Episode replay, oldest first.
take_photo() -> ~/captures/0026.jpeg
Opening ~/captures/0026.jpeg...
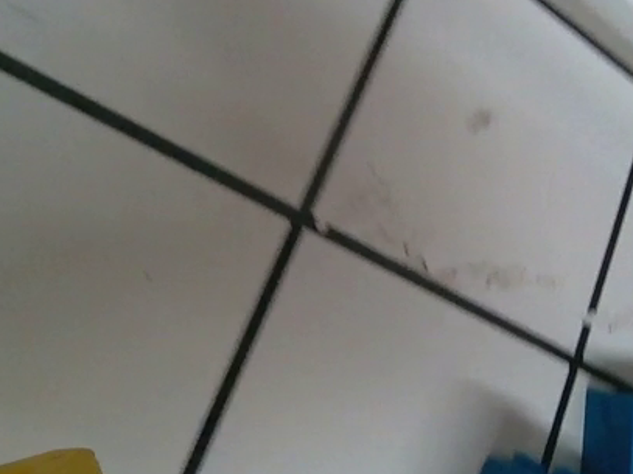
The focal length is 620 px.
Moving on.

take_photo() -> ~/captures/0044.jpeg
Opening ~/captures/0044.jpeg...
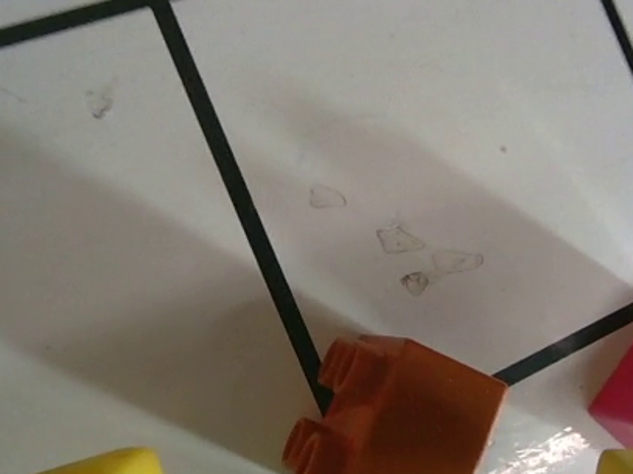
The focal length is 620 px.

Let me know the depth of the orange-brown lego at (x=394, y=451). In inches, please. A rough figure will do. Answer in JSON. {"estimate_in": 4}
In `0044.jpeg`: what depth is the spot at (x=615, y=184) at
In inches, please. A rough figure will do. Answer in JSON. {"estimate_in": 5}
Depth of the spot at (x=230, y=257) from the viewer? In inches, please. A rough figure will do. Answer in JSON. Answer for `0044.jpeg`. {"estimate_in": 5}
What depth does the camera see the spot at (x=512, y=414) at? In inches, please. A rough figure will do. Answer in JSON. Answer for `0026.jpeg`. {"estimate_in": 7}
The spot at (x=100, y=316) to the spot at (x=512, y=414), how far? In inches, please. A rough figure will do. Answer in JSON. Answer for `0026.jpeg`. {"estimate_in": 5}
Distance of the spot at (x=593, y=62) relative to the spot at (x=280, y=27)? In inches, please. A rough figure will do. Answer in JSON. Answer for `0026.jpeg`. {"estimate_in": 4}
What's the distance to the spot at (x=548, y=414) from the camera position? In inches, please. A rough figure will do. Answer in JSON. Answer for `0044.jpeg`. {"estimate_in": 5}
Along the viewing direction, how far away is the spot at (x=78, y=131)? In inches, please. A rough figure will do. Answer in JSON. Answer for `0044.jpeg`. {"estimate_in": 5}
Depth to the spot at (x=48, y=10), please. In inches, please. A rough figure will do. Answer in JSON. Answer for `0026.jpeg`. {"estimate_in": 5}
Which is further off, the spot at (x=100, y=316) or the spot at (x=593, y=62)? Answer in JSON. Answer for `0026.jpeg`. {"estimate": "spot at (x=593, y=62)"}
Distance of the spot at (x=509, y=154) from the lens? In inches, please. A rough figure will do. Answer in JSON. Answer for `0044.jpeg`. {"estimate_in": 5}
